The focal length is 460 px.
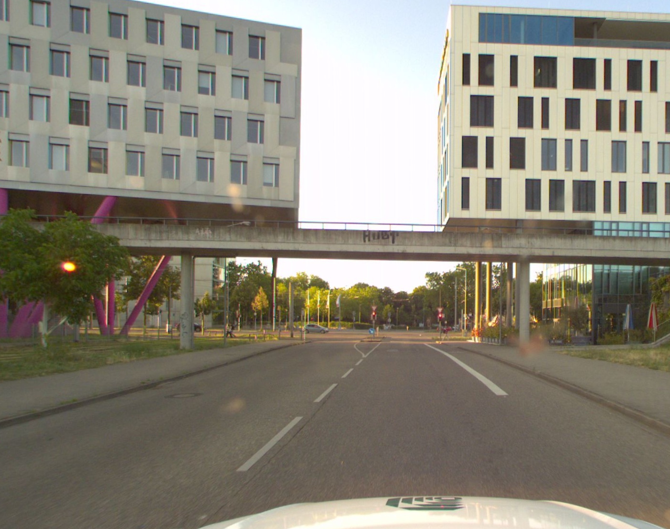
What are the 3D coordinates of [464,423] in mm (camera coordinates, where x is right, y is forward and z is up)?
(1941, 6477, -2327)

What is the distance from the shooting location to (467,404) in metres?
7.97

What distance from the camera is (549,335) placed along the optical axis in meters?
31.7

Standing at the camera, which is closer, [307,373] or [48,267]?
[307,373]

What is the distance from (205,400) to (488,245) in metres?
20.6

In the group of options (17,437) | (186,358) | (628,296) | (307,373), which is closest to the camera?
(17,437)

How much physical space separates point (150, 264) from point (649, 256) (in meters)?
56.8

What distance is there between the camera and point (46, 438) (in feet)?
22.9

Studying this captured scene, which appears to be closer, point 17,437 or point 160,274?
point 17,437

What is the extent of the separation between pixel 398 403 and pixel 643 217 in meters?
37.7

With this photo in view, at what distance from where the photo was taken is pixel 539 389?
373 inches

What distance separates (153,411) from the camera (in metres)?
8.96

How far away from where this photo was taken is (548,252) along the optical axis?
25859 mm

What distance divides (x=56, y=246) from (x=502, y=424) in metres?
19.2

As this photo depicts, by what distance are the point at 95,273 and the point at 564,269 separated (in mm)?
39142

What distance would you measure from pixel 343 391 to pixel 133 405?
13.7 feet

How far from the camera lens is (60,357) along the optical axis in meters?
19.6

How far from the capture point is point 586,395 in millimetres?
8319

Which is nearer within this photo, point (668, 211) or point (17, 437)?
point (17, 437)

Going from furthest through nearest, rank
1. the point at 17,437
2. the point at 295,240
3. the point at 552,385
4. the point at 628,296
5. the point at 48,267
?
the point at 628,296 → the point at 295,240 → the point at 48,267 → the point at 552,385 → the point at 17,437

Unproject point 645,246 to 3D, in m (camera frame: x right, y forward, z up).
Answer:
(18.48, 25.10, 1.21)

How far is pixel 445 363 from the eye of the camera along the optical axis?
56.9 ft

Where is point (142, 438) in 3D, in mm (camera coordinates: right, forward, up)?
(-2530, 6623, -2356)
